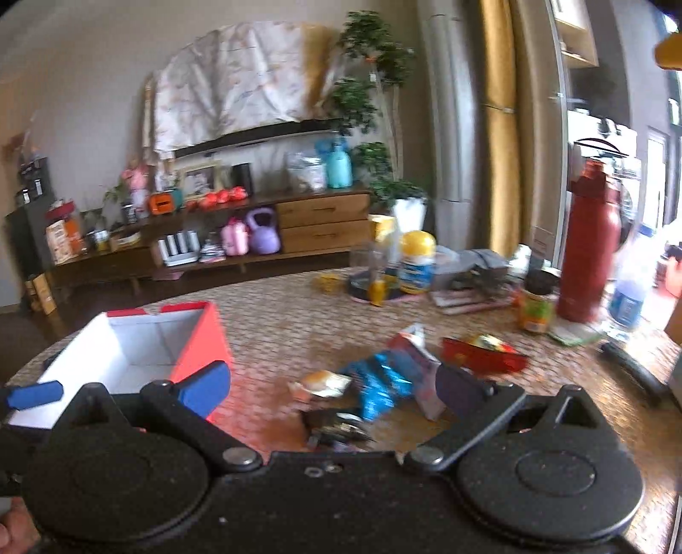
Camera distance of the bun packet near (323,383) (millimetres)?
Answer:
Depth: 346 mm.
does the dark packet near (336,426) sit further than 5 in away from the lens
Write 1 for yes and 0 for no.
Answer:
1
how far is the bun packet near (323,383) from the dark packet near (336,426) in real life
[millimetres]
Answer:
63 mm or so.
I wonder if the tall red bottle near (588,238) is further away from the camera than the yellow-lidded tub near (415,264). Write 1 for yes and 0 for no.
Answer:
0
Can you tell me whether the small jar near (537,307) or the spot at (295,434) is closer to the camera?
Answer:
The spot at (295,434), it seems.
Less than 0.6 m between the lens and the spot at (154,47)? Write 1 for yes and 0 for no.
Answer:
0
